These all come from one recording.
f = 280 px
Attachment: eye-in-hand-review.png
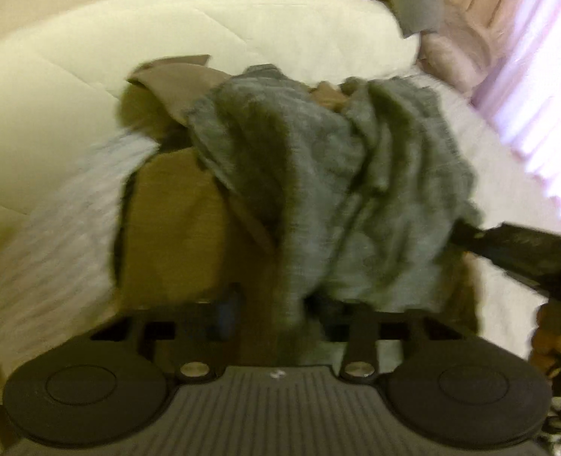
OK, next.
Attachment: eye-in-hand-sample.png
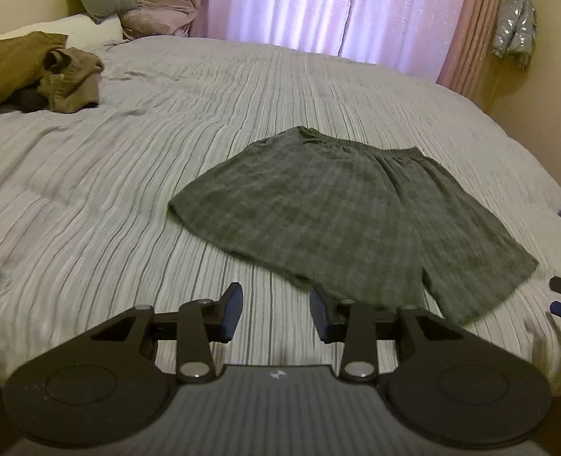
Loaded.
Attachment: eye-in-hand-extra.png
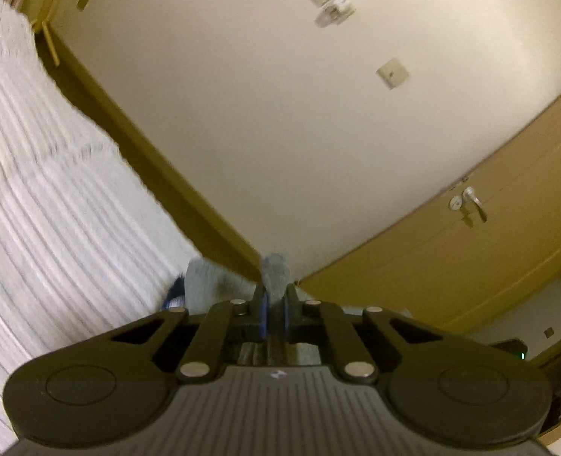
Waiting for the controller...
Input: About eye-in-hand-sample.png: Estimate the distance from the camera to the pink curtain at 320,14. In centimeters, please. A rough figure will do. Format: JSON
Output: {"value_cm": 156}
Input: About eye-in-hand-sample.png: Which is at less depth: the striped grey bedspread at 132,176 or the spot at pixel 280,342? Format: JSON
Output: {"value": "spot at pixel 280,342"}
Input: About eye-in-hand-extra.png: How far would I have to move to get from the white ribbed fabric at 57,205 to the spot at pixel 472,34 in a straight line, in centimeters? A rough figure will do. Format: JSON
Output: {"value_cm": 130}
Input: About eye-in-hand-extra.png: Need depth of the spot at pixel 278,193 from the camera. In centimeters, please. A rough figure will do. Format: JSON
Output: {"value_cm": 117}
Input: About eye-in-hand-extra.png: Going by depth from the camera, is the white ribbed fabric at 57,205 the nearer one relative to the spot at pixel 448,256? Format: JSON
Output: {"value": true}
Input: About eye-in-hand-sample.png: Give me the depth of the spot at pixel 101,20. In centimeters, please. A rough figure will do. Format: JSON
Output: {"value_cm": 89}
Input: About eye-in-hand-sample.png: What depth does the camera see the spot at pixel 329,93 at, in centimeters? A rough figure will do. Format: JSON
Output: {"value_cm": 68}
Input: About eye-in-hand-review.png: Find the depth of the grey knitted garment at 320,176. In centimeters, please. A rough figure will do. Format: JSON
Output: {"value_cm": 15}
